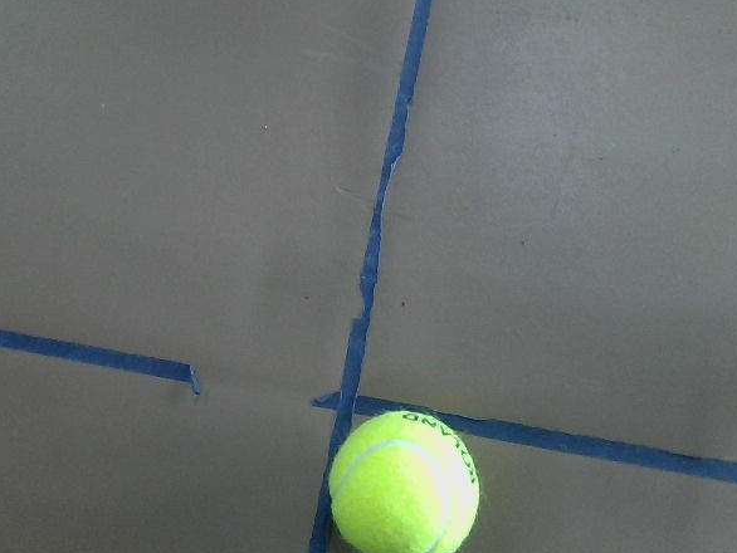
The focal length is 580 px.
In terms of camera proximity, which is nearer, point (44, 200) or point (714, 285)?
point (714, 285)

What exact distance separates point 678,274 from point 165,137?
1.022 feet

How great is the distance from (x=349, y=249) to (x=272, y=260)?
0.150 ft

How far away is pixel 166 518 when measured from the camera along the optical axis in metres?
0.32

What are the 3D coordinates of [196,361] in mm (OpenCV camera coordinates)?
(-98, 48, 334)

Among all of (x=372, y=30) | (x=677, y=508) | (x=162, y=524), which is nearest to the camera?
(x=677, y=508)

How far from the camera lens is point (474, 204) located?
33.0 cm

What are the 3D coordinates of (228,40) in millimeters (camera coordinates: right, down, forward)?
(-90, -152, 376)

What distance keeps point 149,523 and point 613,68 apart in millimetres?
367

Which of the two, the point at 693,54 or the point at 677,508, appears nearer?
the point at 677,508

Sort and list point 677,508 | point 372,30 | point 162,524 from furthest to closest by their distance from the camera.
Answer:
point 372,30, point 162,524, point 677,508

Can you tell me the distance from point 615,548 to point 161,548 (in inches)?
9.26

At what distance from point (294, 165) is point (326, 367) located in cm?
12.3

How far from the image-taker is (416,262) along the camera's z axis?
32.8cm

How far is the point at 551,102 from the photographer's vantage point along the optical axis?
33.7 centimetres

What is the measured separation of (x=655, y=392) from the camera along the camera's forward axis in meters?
0.30

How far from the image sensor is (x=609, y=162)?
325mm

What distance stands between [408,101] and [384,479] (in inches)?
8.62

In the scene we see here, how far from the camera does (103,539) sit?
12.62 inches

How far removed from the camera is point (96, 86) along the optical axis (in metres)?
0.38

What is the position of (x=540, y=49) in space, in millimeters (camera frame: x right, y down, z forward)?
(103, -136, 345)

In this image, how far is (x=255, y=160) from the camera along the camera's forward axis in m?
0.35

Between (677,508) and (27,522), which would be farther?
(27,522)
